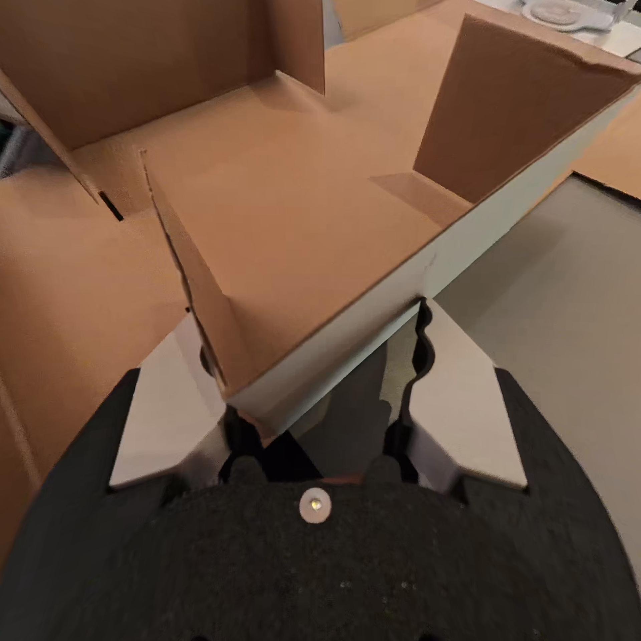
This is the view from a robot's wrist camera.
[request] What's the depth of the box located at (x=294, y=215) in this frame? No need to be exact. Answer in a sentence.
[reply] Measured from the camera, the box located at (x=294, y=215) is 22 centimeters away.
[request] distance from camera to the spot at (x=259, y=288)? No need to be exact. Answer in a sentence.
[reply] Relative to the camera, the spot at (x=259, y=288) sits at a depth of 19 centimeters.
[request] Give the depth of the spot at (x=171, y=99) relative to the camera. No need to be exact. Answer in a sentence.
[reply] The spot at (x=171, y=99) is at a depth of 25 centimeters.
